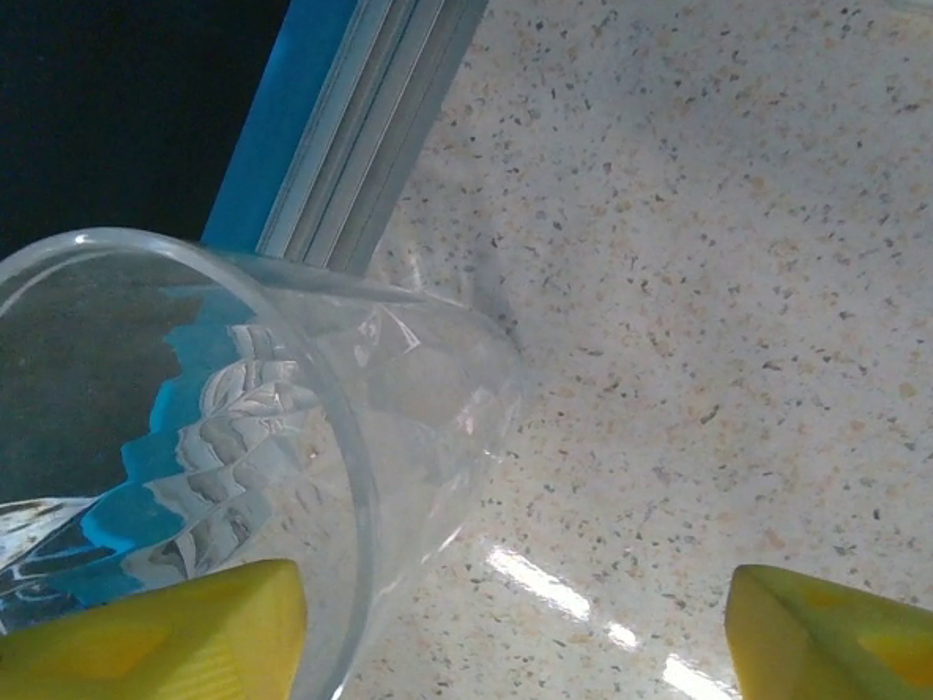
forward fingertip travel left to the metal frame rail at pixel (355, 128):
174 mm.
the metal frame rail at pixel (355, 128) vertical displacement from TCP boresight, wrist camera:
50 mm up.
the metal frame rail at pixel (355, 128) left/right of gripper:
Left.
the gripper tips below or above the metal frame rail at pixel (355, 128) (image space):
Below.
